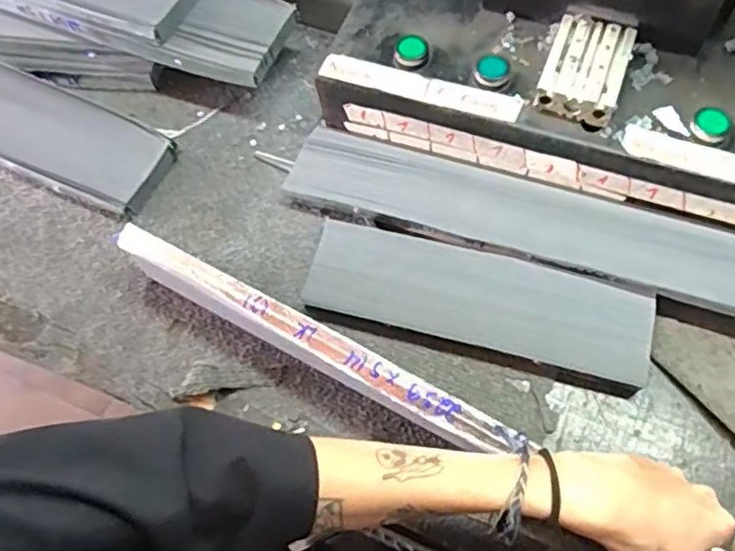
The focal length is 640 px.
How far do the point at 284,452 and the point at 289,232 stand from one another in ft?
0.772

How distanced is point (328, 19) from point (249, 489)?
46.1 centimetres

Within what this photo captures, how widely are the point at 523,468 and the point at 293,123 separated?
0.383 meters

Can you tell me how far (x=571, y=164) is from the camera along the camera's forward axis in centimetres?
50.9

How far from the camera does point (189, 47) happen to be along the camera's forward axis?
1.883 ft

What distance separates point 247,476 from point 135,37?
16.22 inches

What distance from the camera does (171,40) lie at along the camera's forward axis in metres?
0.577

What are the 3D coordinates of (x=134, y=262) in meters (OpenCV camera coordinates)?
(-0.197, -0.011, 0.556)

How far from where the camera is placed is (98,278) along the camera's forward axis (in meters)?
0.556

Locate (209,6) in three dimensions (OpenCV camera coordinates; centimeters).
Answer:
(-14.6, -25.1, 59.7)

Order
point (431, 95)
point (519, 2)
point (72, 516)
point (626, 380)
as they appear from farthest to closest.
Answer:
point (519, 2) → point (431, 95) → point (626, 380) → point (72, 516)

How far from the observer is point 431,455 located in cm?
37.9

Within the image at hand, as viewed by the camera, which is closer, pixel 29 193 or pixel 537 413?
pixel 537 413

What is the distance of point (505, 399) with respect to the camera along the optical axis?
1.598 feet

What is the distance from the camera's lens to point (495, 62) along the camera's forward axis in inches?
19.87

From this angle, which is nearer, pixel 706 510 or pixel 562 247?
pixel 706 510

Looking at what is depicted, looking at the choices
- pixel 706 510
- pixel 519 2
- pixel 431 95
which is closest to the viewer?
pixel 706 510

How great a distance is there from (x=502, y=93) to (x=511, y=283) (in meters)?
0.153

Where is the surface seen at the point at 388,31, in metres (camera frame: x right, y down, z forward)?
(0.019, -0.210, 0.546)

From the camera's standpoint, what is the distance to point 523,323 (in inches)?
19.45

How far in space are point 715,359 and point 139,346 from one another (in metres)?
0.446

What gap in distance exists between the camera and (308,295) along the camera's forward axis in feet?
1.693
